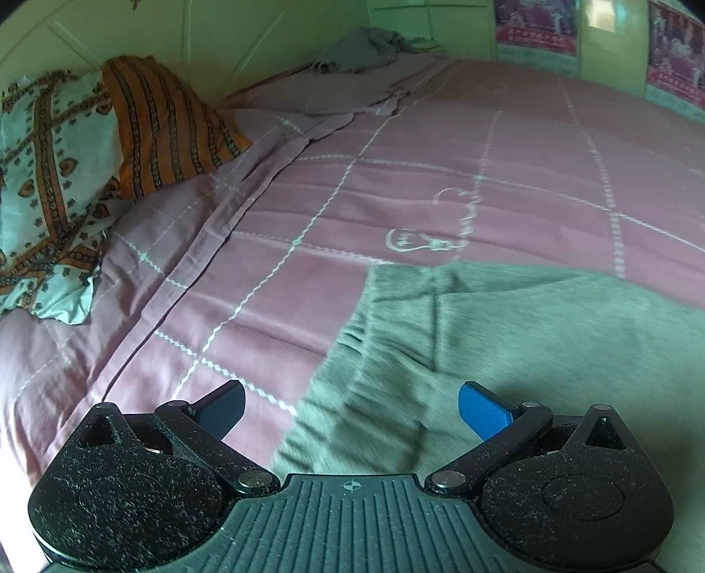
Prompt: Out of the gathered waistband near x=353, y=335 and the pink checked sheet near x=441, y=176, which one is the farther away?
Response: The pink checked sheet.

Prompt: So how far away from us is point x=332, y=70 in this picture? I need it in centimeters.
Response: ~73.7 cm.

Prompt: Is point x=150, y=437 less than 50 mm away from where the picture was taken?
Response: No.

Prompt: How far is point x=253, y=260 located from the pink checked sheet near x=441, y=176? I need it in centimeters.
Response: ~19.8 cm.

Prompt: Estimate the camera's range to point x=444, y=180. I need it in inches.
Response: ~11.8 in.

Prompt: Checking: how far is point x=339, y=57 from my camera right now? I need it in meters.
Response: ~0.759 m.

